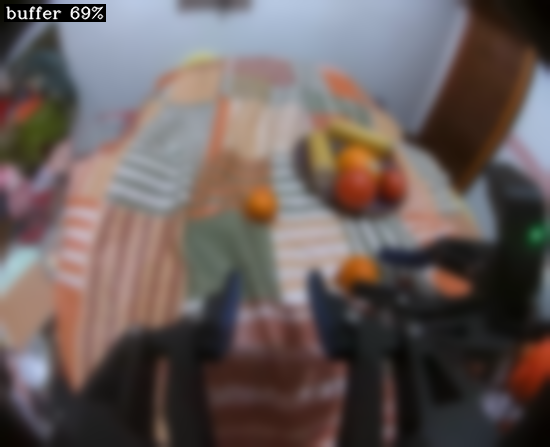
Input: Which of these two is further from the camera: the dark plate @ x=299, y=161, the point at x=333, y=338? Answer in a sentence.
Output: Between the point at x=333, y=338 and the dark plate @ x=299, y=161, the one that lies farther from the camera is the dark plate @ x=299, y=161.
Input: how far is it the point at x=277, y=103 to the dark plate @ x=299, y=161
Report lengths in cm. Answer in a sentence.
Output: From the point at x=277, y=103 to the dark plate @ x=299, y=161 it is 21.5cm.
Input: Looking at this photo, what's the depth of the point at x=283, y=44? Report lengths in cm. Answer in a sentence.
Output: The picture puts the point at x=283, y=44 at a depth of 96.0cm.
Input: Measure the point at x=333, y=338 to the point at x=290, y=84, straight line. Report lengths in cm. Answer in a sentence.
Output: The distance from the point at x=333, y=338 to the point at x=290, y=84 is 55.5cm.
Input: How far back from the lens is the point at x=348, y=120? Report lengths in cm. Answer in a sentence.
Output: Looking through the camera, the point at x=348, y=120 is about 42.9cm away.
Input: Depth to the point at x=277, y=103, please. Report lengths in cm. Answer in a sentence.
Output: Relative to the camera, the point at x=277, y=103 sits at a depth of 41.7cm.
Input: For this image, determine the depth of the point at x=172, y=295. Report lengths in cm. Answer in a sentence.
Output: From the look of it, the point at x=172, y=295 is 16.2cm from the camera.
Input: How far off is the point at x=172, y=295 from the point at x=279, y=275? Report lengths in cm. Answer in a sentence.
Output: Taking depth into account, the point at x=279, y=275 and the point at x=172, y=295 are 10.1cm apart.
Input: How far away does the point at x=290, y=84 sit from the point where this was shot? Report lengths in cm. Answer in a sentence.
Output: Looking through the camera, the point at x=290, y=84 is about 45.8cm away.
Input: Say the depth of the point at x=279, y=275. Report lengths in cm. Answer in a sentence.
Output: The point at x=279, y=275 is at a depth of 19.6cm.
